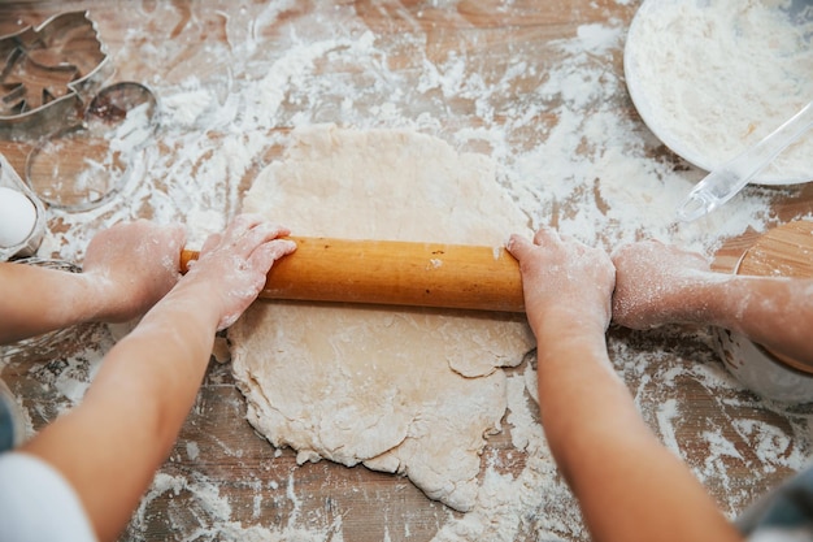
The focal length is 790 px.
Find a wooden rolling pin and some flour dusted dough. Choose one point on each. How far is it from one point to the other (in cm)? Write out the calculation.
Wooden rolling pin: at (396, 273), depth ≈ 59.4 cm
Flour dusted dough: at (382, 351), depth ≈ 61.7 cm
Difference across the image ≈ 6.2 cm
Depth difference = 61.7 - 59.4 = 2.3 cm
Distance = √(difference across the image² + depth difference²) = √(6.2² + 2.3²) = 6.6 cm
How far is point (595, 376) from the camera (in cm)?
51.7
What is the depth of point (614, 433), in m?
0.47
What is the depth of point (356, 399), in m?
0.60
